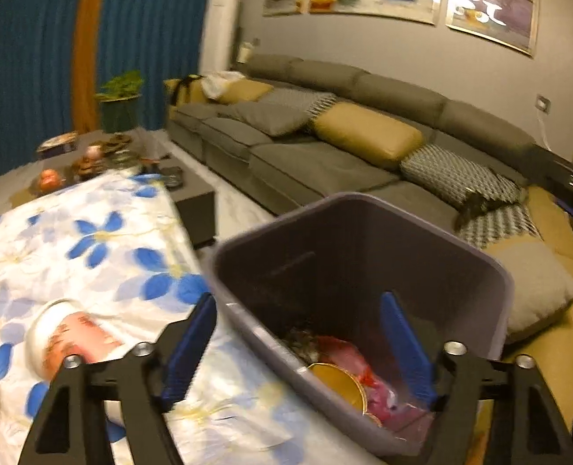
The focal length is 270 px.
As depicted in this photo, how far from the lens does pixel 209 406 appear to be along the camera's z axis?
0.518 ft

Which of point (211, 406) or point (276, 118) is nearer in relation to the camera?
point (211, 406)

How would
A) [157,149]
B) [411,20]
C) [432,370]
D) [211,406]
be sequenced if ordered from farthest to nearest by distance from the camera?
1. [411,20]
2. [157,149]
3. [211,406]
4. [432,370]

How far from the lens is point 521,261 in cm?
39.2

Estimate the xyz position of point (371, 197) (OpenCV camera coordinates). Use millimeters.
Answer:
(106, -44, 327)

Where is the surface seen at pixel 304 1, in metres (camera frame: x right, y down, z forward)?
(0.139, -2.158, 1.814)

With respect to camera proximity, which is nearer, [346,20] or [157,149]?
[157,149]

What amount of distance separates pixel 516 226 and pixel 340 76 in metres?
1.63

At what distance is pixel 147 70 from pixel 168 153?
83.51 inches

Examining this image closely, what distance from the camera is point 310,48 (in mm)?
2010

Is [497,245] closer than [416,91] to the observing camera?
Yes

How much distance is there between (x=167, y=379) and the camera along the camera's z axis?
63 mm

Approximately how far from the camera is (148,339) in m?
0.19

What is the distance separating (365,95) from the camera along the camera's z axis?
1606 mm

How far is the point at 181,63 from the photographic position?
8.266 feet

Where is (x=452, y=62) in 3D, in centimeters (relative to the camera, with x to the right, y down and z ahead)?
(106.5, -110.6, 124.1)

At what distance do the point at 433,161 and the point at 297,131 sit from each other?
862 mm

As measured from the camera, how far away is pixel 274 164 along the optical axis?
1311 millimetres

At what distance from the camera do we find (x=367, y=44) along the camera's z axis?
1.62 metres

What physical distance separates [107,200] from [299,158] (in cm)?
106.4

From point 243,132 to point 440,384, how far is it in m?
1.67

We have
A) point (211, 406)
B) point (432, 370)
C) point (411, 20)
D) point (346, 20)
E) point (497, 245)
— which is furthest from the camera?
point (346, 20)

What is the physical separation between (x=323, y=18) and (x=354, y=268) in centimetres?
238.6
